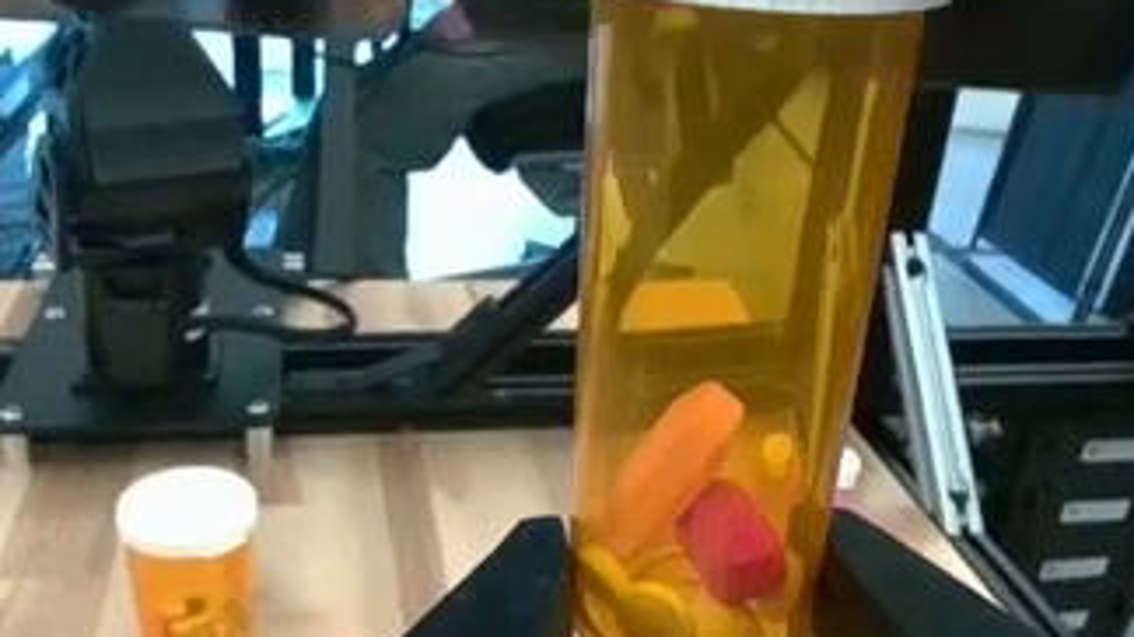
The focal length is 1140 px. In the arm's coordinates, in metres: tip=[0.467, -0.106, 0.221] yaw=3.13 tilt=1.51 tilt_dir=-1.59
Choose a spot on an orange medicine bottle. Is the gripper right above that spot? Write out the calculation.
Orange medicine bottle: pixel (733, 257)
Spot straight below the gripper: below the picture
Offset right in the picture ≈ -0.002 m
Offset up in the picture ≈ -0.015 m (measured parallel to the ground, though from here the point appears above the landing spot)
Picture right, in the arm's axes = (cos(yaw), sin(yaw)) = (cos(3.13), sin(3.13)) = (-1.000, 0.012)
Picture up, in the arm's axes = (-sin(yaw), cos(yaw)) = (-0.012, -1.000)
Move = offset right × picture right + offset up × picture up = -0.002 × (-1.000, 0.012) + (-0.015) × (-0.012, -1.000) = (0.002, 0.015) m
Target = tip + move = (0.467, -0.106) + (0.002, 0.015) = (0.469, -0.091) m
Length of the move = √(0.002² + 0.015²) = 0.015 m
Lined up (within 0.02 m)? 0.015 < 0.02, so yes
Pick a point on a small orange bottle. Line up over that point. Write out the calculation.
Small orange bottle: pixel (187, 572)
Spot straight below the gripper: below the picture
Offset right in the picture ≈ -0.124 m
Offset up in the picture ≈ 0.224 m
Picture right, in the arm's axes = (cos(yaw), sin(yaw)) = (cos(3.13), sin(3.13)) = (-1.000, 0.012)
Picture up, in the arm's axes = (-sin(yaw), cos(yaw)) = (-0.012, -1.000)
Move = offset right × picture right + offset up × picture up = -0.124 × (-1.000, 0.012) + 0.224 × (-0.012, -1.000) = (0.121, -0.225) m
Target = tip + move = (0.467, -0.106) + (0.121, -0.225) = (0.588, -0.331) m
Length of the move = √(0.121² + (-0.225)²) = 0.255 m
Lined up already (within 0.02 m)? 0.255 ≥ 0.02, so no
